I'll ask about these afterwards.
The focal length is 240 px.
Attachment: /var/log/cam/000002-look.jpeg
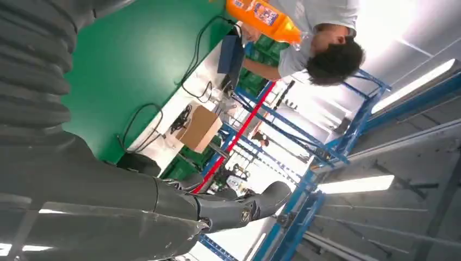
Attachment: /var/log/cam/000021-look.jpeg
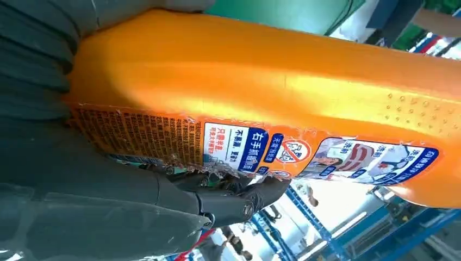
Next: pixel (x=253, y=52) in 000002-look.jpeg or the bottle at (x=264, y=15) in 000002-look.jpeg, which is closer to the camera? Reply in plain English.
In the comparison between pixel (x=253, y=52) in 000002-look.jpeg and the bottle at (x=264, y=15) in 000002-look.jpeg, the closer to the camera is the bottle at (x=264, y=15) in 000002-look.jpeg.
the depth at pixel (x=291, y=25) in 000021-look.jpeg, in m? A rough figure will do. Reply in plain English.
Pixel (x=291, y=25) in 000021-look.jpeg has a depth from the camera of 0.51 m.
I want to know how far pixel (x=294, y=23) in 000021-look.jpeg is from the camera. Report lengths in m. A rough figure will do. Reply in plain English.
The range from the camera to pixel (x=294, y=23) in 000021-look.jpeg is 0.51 m.
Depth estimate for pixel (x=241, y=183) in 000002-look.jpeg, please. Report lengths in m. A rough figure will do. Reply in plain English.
Seen from the camera, pixel (x=241, y=183) in 000002-look.jpeg lies at a depth of 3.83 m.
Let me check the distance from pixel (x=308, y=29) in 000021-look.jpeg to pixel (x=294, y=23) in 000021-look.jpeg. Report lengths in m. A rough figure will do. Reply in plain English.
Straight-line distance, pixel (x=308, y=29) in 000021-look.jpeg to pixel (x=294, y=23) in 000021-look.jpeg: 0.09 m.
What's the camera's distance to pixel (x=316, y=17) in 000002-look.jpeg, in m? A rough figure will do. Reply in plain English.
The camera is separated from pixel (x=316, y=17) in 000002-look.jpeg by 1.07 m.
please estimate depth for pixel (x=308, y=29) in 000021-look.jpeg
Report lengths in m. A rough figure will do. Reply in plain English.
Along the camera's viewing axis, pixel (x=308, y=29) in 000021-look.jpeg is 0.58 m out.
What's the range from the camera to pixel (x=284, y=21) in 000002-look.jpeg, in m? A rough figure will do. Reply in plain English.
The depth of pixel (x=284, y=21) in 000002-look.jpeg is 0.71 m.
